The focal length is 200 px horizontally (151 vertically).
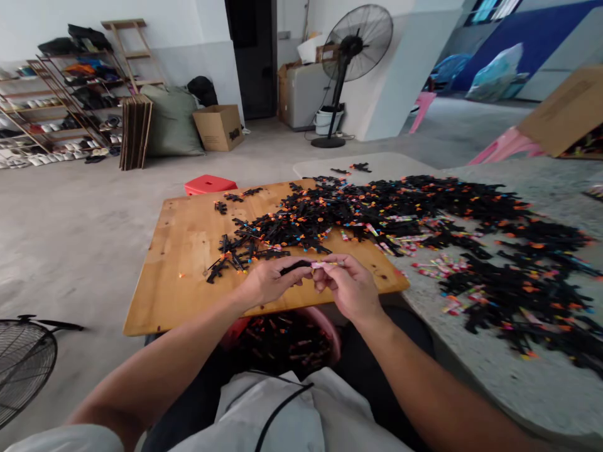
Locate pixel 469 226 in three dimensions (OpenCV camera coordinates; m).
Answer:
(0.532, 0.002, 0.780)

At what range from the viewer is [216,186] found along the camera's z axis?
1136mm

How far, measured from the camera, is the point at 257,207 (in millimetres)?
755

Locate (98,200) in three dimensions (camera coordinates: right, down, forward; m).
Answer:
(-1.928, -0.326, 1.549)

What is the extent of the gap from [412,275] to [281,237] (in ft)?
1.183

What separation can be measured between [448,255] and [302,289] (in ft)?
1.429

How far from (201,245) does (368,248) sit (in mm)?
508

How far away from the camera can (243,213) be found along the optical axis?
2.376 ft

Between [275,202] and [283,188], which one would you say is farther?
[283,188]

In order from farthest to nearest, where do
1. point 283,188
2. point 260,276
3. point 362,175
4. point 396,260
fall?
point 362,175
point 283,188
point 396,260
point 260,276

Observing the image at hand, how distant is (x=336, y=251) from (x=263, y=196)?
416 millimetres

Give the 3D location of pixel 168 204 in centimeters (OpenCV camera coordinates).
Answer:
(-56.5, -12.6, 75.9)

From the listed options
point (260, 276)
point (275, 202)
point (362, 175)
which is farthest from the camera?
point (362, 175)

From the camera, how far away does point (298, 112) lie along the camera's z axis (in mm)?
3056

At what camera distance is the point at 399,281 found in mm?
553

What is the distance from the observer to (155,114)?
2.155 meters

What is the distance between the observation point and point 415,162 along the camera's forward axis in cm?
125.1

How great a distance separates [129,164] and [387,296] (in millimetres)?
3008

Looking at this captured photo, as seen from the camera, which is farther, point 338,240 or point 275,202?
point 275,202

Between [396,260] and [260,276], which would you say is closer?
[260,276]

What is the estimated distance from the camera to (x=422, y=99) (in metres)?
2.625

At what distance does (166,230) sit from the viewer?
0.633 m

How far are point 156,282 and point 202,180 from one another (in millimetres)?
1008
